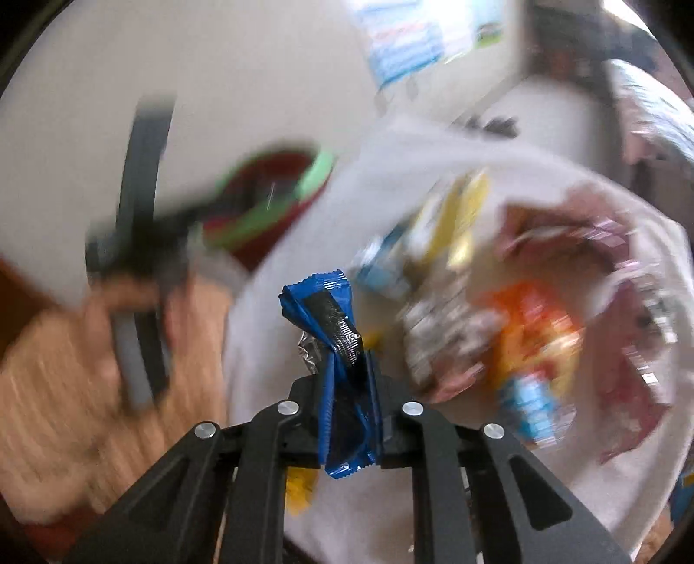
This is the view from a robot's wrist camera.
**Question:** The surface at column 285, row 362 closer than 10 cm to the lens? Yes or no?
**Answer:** No.

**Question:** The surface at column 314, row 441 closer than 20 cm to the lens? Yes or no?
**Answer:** Yes.

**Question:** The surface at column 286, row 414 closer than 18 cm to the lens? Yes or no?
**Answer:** Yes.

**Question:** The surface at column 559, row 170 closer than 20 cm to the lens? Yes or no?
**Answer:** No.

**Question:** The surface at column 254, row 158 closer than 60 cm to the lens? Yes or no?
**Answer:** Yes.

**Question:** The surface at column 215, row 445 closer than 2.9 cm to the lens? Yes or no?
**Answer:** No.

